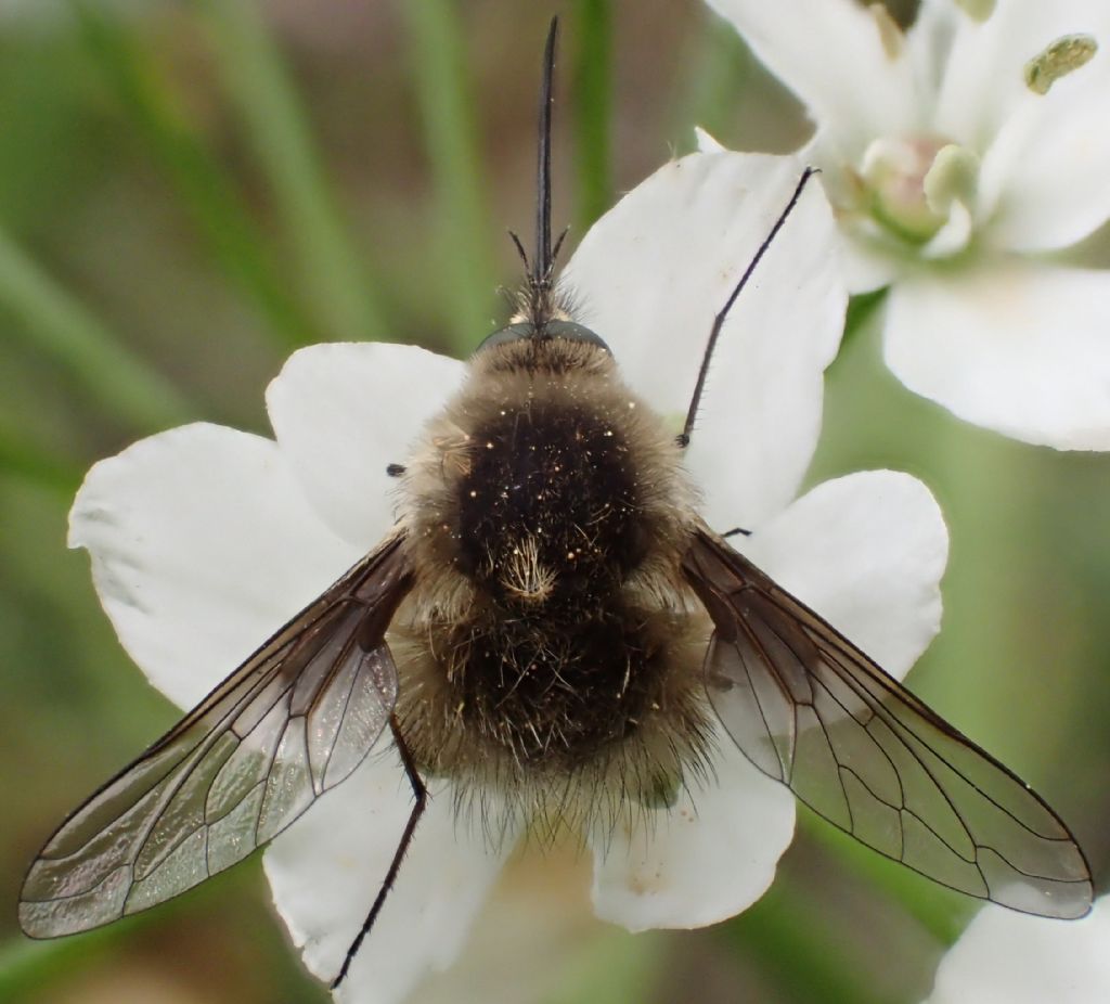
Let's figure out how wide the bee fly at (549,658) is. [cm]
It's about 2.1 cm across.

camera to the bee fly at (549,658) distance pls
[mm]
I'd say 57 mm.

